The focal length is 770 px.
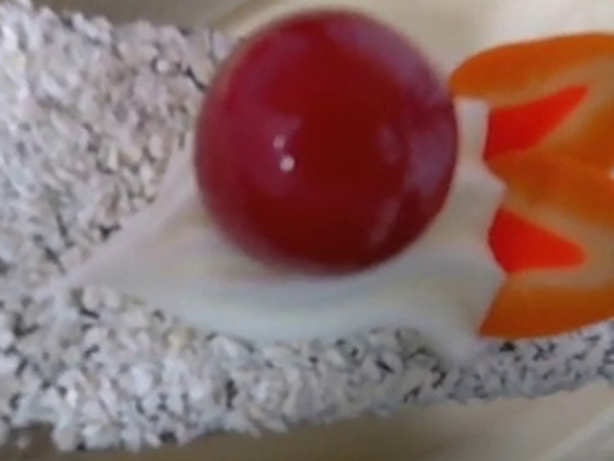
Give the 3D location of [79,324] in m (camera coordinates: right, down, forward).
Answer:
(-0.015, 0.006, 0.049)

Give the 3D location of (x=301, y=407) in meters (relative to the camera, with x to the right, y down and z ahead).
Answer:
(0.000, 0.012, 0.053)

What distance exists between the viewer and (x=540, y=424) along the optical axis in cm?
7.9

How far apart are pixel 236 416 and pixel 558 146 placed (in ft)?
0.099

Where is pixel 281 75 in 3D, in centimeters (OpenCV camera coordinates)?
(-0.2, -0.9, 4.8)

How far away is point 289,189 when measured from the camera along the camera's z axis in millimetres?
47

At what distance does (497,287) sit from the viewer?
0.057 m

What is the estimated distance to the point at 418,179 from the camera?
0.049 metres

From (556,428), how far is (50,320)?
5.4 cm

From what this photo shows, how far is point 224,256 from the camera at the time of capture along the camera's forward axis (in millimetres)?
52

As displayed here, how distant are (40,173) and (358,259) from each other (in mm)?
22

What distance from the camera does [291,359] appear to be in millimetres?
53

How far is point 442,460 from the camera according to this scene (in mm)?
76

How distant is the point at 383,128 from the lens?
0.156ft

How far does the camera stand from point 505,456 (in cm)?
7.7
